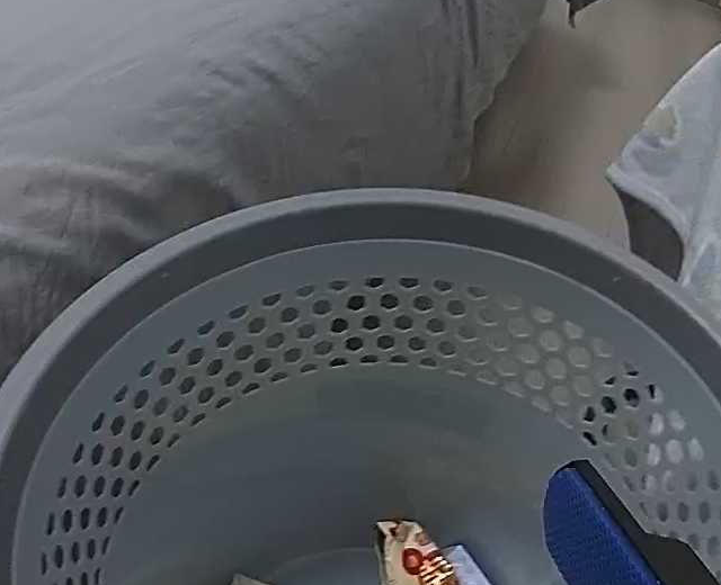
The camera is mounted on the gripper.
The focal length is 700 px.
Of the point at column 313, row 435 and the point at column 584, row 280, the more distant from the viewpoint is the point at column 313, row 435.
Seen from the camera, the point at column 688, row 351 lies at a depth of 238 mm.
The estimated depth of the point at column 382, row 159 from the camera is 539 mm.
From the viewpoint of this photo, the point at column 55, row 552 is 210 mm away.
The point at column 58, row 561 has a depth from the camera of 209 mm.
